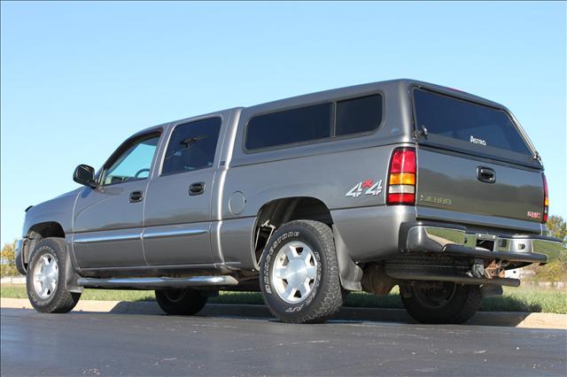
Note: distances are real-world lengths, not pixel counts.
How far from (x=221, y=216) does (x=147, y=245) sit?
115 centimetres

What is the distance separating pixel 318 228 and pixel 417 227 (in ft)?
3.17

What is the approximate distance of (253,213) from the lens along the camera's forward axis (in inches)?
295

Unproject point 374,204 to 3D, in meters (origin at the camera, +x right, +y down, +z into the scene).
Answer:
(0.75, 0.14, 6.52)

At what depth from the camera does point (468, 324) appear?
8.00 m

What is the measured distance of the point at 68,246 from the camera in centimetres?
948

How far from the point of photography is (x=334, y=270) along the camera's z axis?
670 centimetres

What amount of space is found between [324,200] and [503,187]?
1.64m

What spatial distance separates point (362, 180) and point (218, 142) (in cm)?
210

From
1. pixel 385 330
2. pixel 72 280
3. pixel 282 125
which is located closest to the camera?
pixel 385 330

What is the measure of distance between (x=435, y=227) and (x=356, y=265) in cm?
84

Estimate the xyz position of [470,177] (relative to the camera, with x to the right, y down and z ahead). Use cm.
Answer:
(162, -10, 677)

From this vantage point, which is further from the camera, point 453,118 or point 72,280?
point 72,280

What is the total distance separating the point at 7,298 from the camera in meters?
17.2

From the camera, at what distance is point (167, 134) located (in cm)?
885

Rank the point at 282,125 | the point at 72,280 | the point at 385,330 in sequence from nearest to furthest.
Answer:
the point at 385,330 → the point at 282,125 → the point at 72,280

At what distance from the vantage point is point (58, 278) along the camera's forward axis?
31.1ft

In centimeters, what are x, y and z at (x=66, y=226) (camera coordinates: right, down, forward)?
(-265, 46, 958)

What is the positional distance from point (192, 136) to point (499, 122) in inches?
127

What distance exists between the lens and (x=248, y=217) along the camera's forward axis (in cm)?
754

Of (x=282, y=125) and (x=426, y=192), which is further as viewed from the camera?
(x=282, y=125)

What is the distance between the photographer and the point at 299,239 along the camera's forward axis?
704 cm

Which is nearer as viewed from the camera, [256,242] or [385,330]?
[385,330]
